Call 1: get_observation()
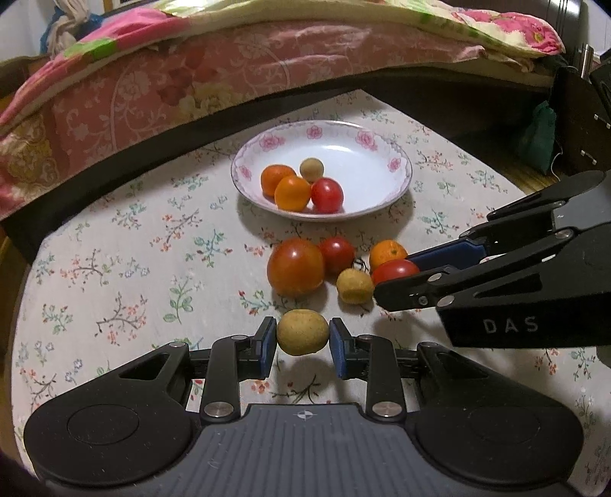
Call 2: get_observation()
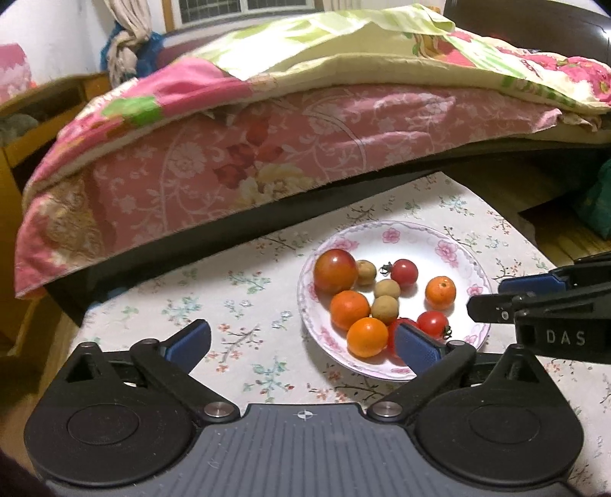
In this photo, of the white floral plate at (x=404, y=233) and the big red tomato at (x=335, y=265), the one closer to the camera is the big red tomato.
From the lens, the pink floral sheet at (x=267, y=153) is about 30 cm away.
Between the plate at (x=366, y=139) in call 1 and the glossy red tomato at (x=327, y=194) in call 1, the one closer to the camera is the glossy red tomato.
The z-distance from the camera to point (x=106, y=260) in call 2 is 30 cm.
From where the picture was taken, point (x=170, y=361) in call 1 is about 8 cm away.
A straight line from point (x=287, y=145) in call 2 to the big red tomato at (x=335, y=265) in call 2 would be 15 cm long.
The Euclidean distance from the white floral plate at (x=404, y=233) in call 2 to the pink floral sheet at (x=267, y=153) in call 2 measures 18 cm.
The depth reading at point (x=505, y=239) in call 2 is 31 cm.
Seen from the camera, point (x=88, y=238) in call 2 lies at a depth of 28 cm.
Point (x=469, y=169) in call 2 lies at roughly 40 cm from the camera.
